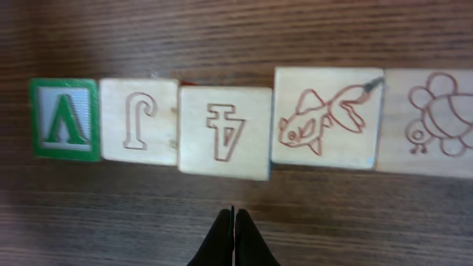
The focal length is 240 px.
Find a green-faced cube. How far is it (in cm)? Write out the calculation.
Position in the image: (64, 102)
Edges: (65, 78), (65, 158)
Size in pixels = 158 - 78 = 80 px
Real size ≈ 2.9 cm
Depth = focal length · real size / size in pixels = 240 · 2.9 / 80 = 8.7 cm
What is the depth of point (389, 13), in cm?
9.0
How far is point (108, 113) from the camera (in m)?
0.08
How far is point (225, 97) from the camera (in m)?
0.07
